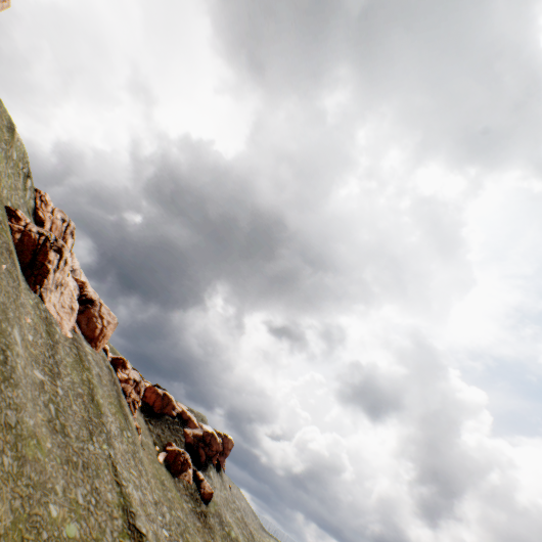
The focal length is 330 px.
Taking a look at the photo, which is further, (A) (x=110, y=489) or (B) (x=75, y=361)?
(B) (x=75, y=361)

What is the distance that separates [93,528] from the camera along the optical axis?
31222 mm

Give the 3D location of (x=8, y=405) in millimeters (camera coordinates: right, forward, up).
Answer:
(-19790, 27076, -10040)

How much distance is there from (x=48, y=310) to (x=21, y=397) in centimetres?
1892

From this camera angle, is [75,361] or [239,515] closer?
[75,361]

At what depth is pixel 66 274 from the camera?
5071 cm

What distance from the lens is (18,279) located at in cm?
3857

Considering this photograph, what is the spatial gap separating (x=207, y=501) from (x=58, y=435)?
4182cm

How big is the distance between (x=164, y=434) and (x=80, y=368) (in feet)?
105

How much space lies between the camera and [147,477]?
1984 inches

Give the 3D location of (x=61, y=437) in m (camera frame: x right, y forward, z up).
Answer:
(-19.74, 33.79, -15.62)

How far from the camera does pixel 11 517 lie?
23.3 metres

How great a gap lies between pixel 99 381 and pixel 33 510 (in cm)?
2475

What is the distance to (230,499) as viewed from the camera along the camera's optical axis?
80971 millimetres

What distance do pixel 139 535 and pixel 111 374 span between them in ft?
82.6

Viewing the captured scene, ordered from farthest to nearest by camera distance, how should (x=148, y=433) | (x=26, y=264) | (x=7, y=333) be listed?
(x=148, y=433) → (x=26, y=264) → (x=7, y=333)

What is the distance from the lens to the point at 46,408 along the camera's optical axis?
33.7 metres

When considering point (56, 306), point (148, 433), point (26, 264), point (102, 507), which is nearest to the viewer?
point (102, 507)

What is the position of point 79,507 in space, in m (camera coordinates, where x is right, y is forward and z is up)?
(-16.34, 30.84, -20.20)

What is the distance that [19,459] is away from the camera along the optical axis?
26.0 metres

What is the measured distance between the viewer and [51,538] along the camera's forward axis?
25863 millimetres

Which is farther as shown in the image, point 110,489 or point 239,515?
point 239,515

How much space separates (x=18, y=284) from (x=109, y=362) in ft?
94.1
